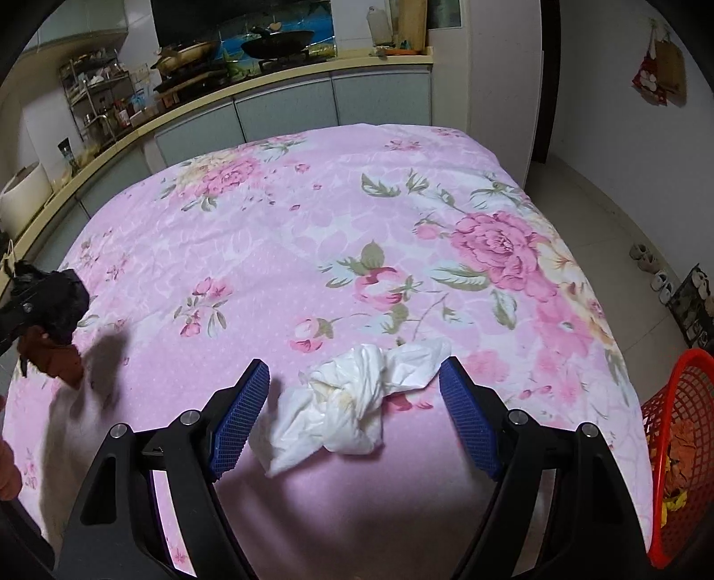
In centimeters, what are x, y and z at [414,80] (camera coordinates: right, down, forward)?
(22.4, -80.3, 79.1)

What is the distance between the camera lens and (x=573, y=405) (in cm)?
9.1

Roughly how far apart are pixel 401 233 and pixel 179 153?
111.1cm

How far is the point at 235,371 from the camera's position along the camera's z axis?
13.1 cm

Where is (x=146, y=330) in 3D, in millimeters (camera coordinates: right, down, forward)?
(-150, 27, 155)

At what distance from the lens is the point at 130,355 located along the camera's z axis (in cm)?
14.2

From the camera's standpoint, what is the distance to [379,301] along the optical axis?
14.7 cm

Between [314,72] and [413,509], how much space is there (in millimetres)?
1097

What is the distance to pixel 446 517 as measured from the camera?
2.97 inches

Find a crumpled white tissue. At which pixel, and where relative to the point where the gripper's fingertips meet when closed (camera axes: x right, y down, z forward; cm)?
[357,402], offset (0.0, 0.4, -3.4)

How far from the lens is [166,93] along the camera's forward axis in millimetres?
701

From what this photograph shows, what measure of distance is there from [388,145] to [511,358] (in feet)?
0.873

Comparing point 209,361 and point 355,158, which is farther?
point 355,158

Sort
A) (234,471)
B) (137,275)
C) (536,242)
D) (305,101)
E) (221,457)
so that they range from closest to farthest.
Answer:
(221,457)
(234,471)
(536,242)
(137,275)
(305,101)

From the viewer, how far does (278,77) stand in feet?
2.380

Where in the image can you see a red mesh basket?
[670, 428]

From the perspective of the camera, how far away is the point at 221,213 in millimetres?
235

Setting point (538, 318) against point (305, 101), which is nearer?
point (538, 318)

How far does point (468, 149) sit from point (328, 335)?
277mm
